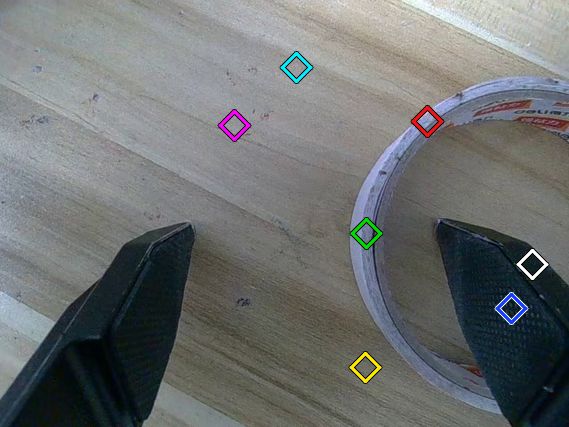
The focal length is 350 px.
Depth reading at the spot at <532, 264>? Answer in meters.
0.069 m.
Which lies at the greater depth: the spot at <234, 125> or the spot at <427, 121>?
The spot at <234, 125>.
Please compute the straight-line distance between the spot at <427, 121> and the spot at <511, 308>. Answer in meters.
0.050 m.
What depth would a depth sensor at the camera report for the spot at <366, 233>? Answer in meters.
0.092 m.
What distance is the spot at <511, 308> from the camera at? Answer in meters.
0.069 m.
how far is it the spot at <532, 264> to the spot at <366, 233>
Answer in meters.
0.036 m.
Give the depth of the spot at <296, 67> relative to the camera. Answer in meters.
0.116 m.
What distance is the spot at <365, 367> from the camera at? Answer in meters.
0.107 m.
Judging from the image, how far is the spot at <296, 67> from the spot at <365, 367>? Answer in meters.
0.098 m.
